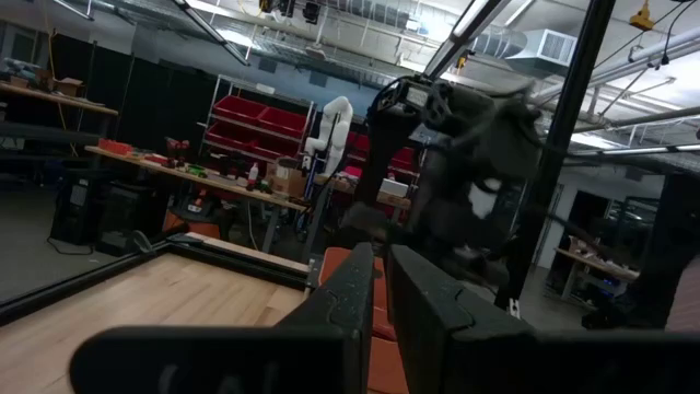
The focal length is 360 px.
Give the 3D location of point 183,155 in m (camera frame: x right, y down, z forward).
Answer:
(-1.372, -0.357, 2.860)

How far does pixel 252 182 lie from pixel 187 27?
9.296 ft

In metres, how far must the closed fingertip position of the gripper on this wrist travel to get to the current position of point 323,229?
2.747

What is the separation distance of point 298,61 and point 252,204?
7.757ft

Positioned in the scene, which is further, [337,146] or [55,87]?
[55,87]

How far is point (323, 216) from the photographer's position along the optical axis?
282.6 cm

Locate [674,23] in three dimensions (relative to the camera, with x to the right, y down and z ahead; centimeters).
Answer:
(240.6, -131.7, 262.6)

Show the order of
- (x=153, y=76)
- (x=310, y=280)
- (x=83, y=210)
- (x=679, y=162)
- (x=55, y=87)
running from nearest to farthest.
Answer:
(x=310, y=280) → (x=83, y=210) → (x=55, y=87) → (x=153, y=76) → (x=679, y=162)

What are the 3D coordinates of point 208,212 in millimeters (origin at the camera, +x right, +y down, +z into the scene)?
(-1167, 104, 2865)

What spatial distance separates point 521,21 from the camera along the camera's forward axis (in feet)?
10.365

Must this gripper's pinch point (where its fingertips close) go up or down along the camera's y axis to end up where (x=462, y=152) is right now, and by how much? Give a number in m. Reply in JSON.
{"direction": "up", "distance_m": 0.067}

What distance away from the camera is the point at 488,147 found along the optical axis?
32.6 cm

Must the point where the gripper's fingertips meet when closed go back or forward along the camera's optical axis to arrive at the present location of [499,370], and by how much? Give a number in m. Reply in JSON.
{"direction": "back", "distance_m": 0.065}

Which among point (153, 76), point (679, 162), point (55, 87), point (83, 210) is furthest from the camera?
point (679, 162)

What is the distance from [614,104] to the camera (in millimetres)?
3763

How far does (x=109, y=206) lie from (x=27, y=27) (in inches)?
93.52

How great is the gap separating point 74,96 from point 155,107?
665mm

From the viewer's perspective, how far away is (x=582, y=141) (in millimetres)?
4393

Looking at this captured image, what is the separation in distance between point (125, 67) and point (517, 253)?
13.221 feet

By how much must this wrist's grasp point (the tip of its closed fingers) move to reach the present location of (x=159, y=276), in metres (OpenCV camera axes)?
(-0.344, 0.113, 0.499)

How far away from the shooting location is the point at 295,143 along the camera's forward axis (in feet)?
11.354

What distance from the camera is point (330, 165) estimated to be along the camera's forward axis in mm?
2752

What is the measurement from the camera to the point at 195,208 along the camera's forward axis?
9.340 ft

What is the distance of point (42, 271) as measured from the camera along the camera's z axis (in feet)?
6.611

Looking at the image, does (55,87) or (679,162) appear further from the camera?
(679,162)

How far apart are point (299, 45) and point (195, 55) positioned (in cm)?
138.8
